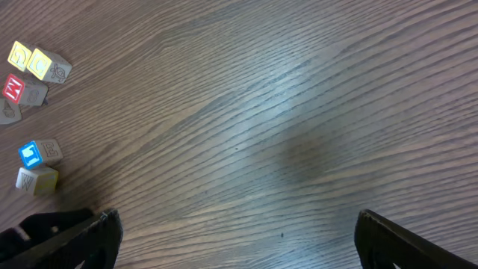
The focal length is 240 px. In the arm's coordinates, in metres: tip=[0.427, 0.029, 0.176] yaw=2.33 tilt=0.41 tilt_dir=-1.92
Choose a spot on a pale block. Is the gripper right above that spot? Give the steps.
Pale block: pixel (25, 90)
Where the gripper would land: (268, 155)
Gap right in the picture ≈ -0.310 m
Gap up in the picture ≈ 0.075 m
Picture right, in the arm's axes = (cos(yaw), sin(yaw)) = (cos(2.33), sin(2.33)) = (-0.688, 0.725)
Picture up, in the arm's axes = (-sin(yaw), cos(yaw)) = (-0.725, -0.688)
Move = gap right × picture right + gap up × picture up = -0.310 × (-0.688, 0.725) + 0.075 × (-0.725, -0.688) = (0.159, -0.276) m
New position = tip + move = (0.427, 0.029) + (0.159, -0.276) = (0.586, -0.247) m
Distance to move = √(0.159² + (-0.276)²) = 0.319 m
Lined up (within 0.02 m)? 0.319 ≥ 0.02, so no
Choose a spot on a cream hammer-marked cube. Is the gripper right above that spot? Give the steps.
Cream hammer-marked cube: pixel (22, 49)
Where the gripper would land: (268, 155)
Gap right in the picture ≈ -0.306 m
Gap up in the picture ≈ 0.125 m
Picture right, in the arm's axes = (cos(yaw), sin(yaw)) = (cos(2.33), sin(2.33)) = (-0.688, 0.725)
Picture up, in the arm's axes = (-sin(yaw), cos(yaw)) = (-0.725, -0.688)
Move = gap right × picture right + gap up × picture up = -0.306 × (-0.688, 0.725) + 0.125 × (-0.725, -0.688) = (0.120, -0.308) m
New position = tip + move = (0.427, 0.029) + (0.120, -0.308) = (0.547, -0.279) m
Distance to move = √(0.120² + (-0.308)²) = 0.331 m
Lined up (within 0.02 m)? 0.331 ≥ 0.02, so no
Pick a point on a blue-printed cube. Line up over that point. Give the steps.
Blue-printed cube: pixel (40, 152)
Where the gripper would land: (268, 155)
Gap right in the picture ≈ -0.287 m
Gap up in the picture ≈ -0.005 m
Picture right, in the arm's axes = (cos(yaw), sin(yaw)) = (cos(2.33), sin(2.33)) = (-0.688, 0.725)
Picture up, in the arm's axes = (-sin(yaw), cos(yaw)) = (-0.725, -0.688)
Move = gap right × picture right + gap up × picture up = -0.287 × (-0.688, 0.725) + (-0.005) × (-0.725, -0.688) = (0.201, -0.205) m
New position = tip + move = (0.427, 0.029) + (0.201, -0.205) = (0.628, -0.176) m
Distance to move = √(0.201² + (-0.205)²) = 0.287 m
Lined up before the move (within 0.02 m)? 0.287 ≥ 0.02, so no
